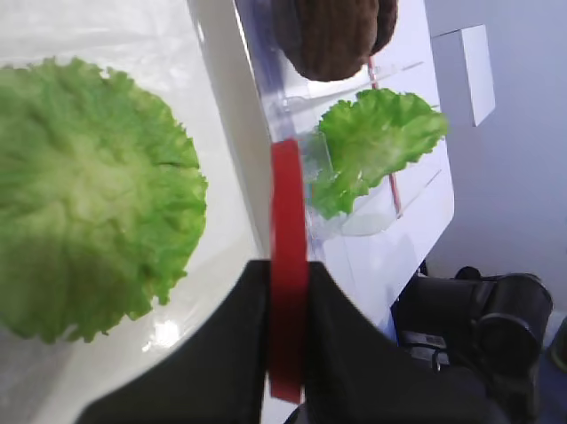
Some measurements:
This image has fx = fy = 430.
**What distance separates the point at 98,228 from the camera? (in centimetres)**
Roughly 18.8 centimetres.

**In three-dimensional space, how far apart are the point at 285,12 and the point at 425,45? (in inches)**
My estimate is 12.6 inches.

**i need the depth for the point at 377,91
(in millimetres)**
I'd estimate 304 millimetres.

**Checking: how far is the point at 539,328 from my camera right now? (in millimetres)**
About 436 millimetres.

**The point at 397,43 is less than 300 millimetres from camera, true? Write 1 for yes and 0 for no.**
0

